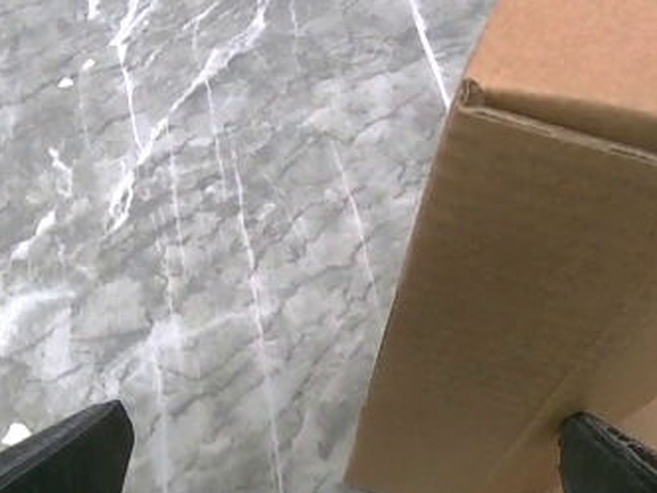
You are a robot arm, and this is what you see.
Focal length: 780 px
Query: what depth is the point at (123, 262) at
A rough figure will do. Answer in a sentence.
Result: The point at (123, 262) has a depth from the camera of 23 centimetres.
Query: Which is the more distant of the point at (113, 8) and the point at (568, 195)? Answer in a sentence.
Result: Depth comparison of the point at (113, 8) and the point at (568, 195): the farther is the point at (113, 8).
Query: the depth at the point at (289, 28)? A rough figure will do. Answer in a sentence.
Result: The estimated depth of the point at (289, 28) from the camera is 29 centimetres.
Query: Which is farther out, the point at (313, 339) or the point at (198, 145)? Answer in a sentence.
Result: Seen from the camera, of the point at (313, 339) and the point at (198, 145) the further one is the point at (198, 145).
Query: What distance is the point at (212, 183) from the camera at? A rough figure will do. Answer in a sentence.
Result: The point at (212, 183) lies at roughly 24 centimetres from the camera.
